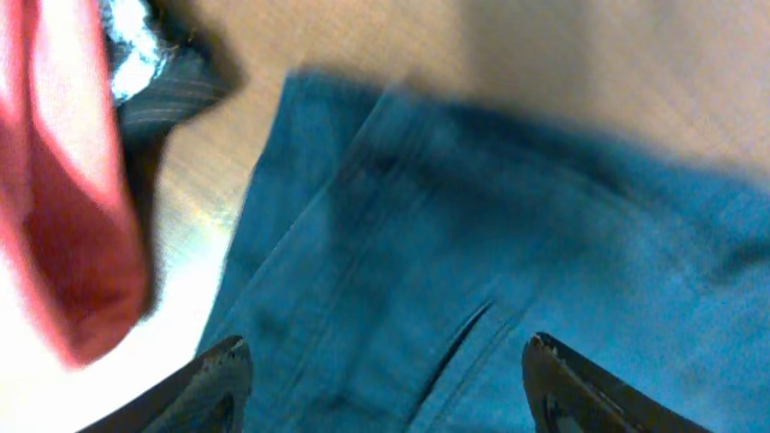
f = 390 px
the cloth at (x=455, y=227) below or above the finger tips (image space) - above
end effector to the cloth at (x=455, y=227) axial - 10.7 centimetres
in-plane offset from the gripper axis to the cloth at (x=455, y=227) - right by 3.5 centimetres / down by 2.1 centimetres
